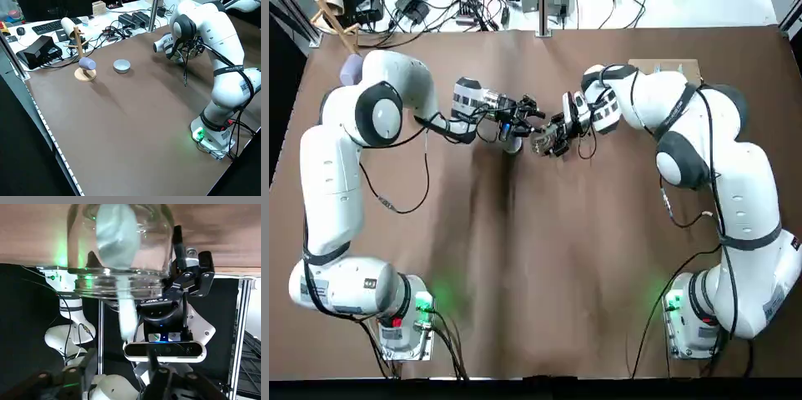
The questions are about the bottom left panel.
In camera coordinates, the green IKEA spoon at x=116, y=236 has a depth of 10.1cm.
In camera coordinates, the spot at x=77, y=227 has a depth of 11.2cm.
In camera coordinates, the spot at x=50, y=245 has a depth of 27.1cm.
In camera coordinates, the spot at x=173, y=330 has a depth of 26.1cm.
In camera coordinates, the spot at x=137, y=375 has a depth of 33.7cm.
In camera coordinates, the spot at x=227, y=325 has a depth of 118.7cm.
